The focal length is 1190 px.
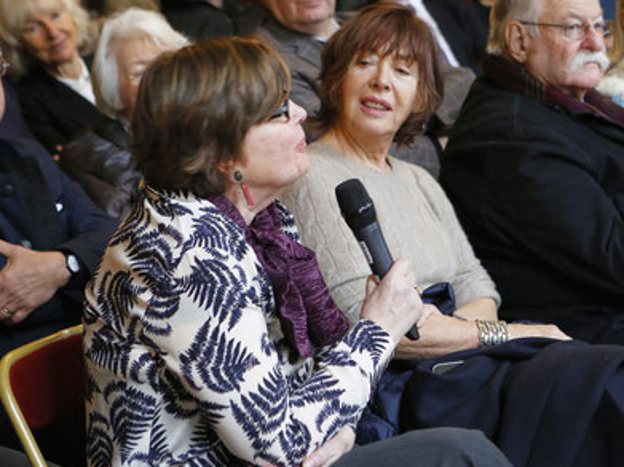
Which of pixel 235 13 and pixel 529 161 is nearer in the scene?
pixel 529 161

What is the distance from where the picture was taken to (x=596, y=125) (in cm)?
283

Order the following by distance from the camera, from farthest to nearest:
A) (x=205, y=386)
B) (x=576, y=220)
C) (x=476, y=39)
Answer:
(x=476, y=39) > (x=576, y=220) > (x=205, y=386)

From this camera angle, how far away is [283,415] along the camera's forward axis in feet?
5.81

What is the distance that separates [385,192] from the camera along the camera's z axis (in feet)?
8.48

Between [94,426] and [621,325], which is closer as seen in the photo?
[94,426]

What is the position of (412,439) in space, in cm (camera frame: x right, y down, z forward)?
(16, 32, 186)

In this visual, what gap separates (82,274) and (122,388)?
0.94 metres

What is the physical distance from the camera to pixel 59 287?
2.68m

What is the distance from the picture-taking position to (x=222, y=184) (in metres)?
1.90

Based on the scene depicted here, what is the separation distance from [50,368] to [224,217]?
0.55m

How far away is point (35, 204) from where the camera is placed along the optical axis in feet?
9.39

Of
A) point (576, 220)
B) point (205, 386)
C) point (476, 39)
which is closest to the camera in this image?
point (205, 386)

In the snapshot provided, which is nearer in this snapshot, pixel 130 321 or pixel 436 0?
pixel 130 321

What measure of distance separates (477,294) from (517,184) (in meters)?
0.26

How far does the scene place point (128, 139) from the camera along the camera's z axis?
333 cm

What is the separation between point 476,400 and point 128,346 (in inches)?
27.5

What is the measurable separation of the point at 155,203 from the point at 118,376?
27cm

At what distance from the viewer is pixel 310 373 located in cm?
205

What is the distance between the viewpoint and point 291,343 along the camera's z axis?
206 centimetres

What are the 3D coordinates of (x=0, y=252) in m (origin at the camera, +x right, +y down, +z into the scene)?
(-0.68, 0.04, 2.65)

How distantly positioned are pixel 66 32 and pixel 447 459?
2.76 m

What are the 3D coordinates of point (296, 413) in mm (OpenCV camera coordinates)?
(-24, 270, 1801)
